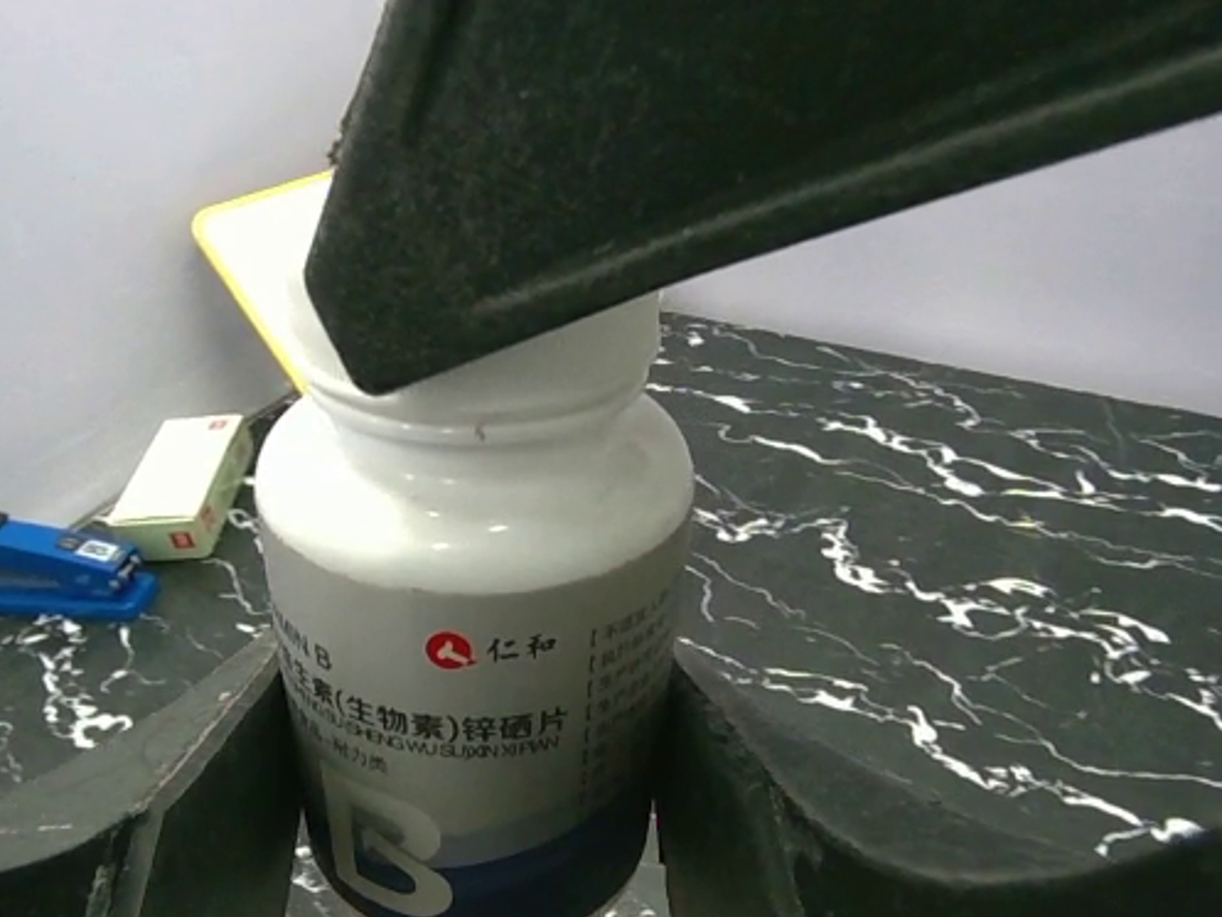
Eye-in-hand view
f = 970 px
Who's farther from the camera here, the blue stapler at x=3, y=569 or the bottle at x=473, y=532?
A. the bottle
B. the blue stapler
B

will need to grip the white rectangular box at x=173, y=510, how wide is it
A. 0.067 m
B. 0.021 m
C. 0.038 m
A

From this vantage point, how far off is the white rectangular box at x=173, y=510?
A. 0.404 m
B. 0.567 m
B

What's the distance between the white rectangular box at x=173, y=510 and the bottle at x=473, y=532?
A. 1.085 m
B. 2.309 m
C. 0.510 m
C

